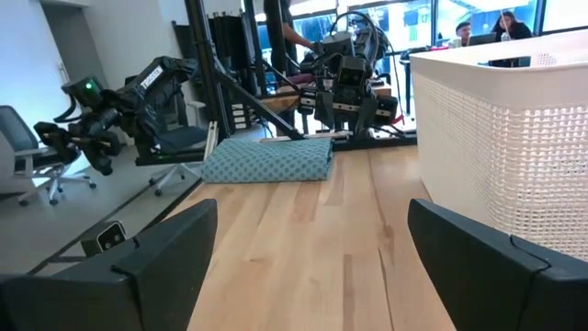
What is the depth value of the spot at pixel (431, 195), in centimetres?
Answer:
It's roughly 47.1 cm from the lens.
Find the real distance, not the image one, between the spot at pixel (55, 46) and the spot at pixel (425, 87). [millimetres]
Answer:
Roughly 4424 mm.
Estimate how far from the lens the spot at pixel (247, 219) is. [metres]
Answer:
Estimated at 0.485 m.
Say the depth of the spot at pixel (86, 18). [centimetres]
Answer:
The spot at pixel (86, 18) sits about 380.0 cm away.
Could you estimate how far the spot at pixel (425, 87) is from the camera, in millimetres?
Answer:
Roughly 401 mm.
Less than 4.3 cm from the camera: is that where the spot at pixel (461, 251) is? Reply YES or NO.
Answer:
NO.
